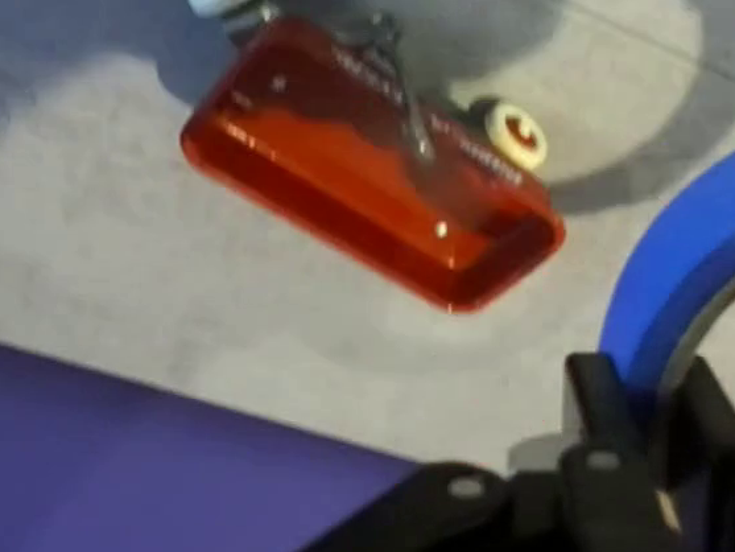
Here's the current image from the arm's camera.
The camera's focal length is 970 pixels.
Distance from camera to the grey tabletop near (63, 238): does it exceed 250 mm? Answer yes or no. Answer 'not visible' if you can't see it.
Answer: Yes
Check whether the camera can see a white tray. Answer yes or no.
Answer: No
